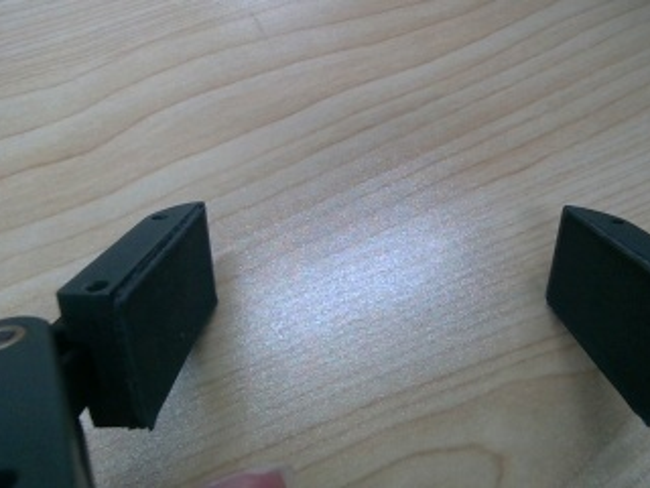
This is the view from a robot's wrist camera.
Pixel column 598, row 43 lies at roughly 13.4 cm from the camera.
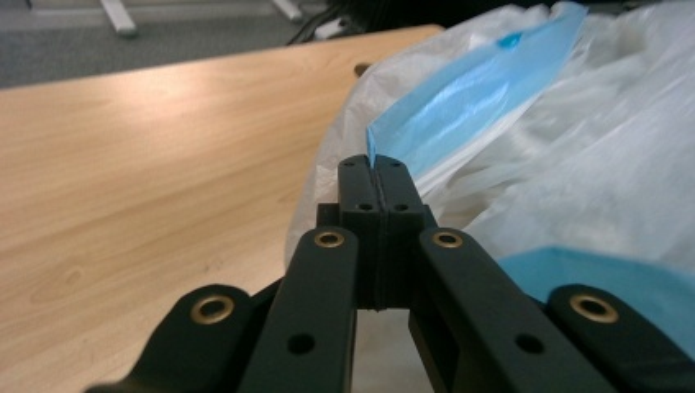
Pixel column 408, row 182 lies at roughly 10.2 cm from the camera.
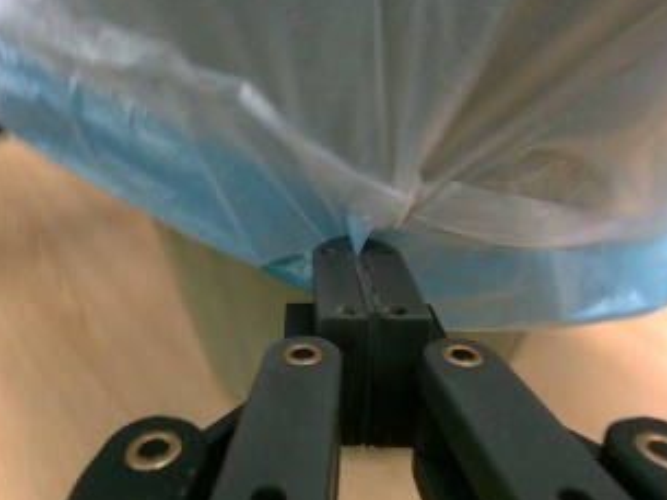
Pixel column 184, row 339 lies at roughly 25.1 cm from the camera.
